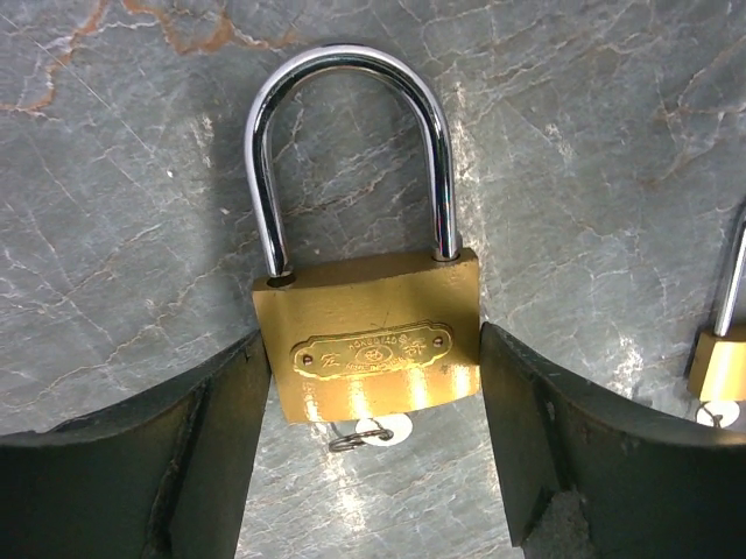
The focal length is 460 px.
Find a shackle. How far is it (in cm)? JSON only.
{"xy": [324, 58], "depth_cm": 11.4}
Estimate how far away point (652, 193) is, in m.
0.142
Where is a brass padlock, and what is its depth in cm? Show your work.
Position in the image: (371, 337)
Opposite edges: (329, 46), (386, 413)
Size in the image = √((386 - 329)² + (413 - 46)²) = 371 px
True size ≈ 10.8 cm
Depth = focal length × true size / size in the image = 460 × 10.8 / 371 = 13.4 cm
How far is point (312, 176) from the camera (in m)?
0.130
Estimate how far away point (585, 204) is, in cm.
14.2
